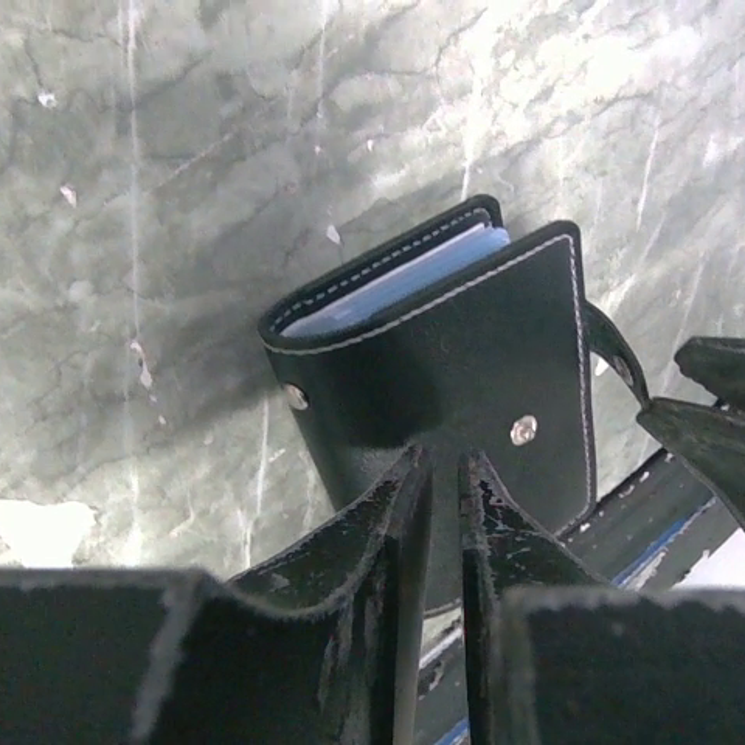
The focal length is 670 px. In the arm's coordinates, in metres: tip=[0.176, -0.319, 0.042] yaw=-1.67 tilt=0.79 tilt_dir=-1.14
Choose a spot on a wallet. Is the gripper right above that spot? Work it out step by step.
Wallet: pixel (430, 345)
Spot straight below the gripper: (411, 431)
Gap right in the image ≈ 0.006 m
Gap up in the image ≈ 0.022 m
Image right, in the arm's axes = (cos(yaw), sin(yaw)) = (cos(-1.67), sin(-1.67)) = (-0.099, -0.995)
Image up, in the arm's axes = (-sin(yaw), cos(yaw)) = (0.995, -0.099)
Move = gap right × image right + gap up × image up = 0.006 × (-0.099, -0.995) + 0.022 × (0.995, -0.099) = (0.021, -0.008) m
New position = tip + move = (0.176, -0.319) + (0.021, -0.008) = (0.197, -0.327) m
Length of the move = √(0.021² + (-0.008)²) = 0.022 m
Lined up (within 0.02 m)? 0.022 ≥ 0.02, so no
